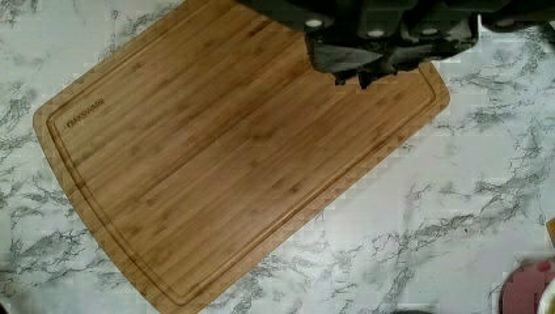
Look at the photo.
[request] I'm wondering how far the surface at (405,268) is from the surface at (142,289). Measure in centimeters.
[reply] About 28.7 centimeters.
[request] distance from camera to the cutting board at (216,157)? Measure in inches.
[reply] About 17.8 inches.
